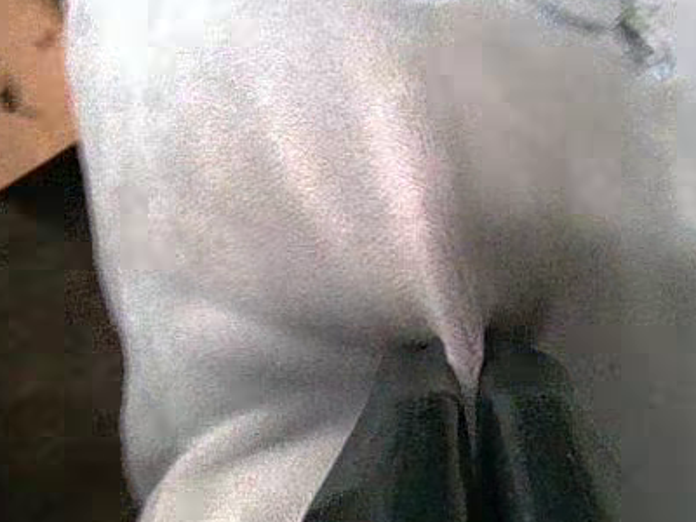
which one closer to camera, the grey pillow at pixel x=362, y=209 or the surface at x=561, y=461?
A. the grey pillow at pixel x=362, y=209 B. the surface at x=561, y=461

B.

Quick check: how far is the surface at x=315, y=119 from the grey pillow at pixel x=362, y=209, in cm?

1.5 centimetres

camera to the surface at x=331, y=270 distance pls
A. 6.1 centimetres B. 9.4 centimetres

B.

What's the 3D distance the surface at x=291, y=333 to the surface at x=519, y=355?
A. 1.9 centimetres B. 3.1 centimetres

B.

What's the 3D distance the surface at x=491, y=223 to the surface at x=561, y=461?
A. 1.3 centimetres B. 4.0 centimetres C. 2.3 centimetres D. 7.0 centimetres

B.

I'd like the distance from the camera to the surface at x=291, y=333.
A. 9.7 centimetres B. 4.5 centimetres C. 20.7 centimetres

A.

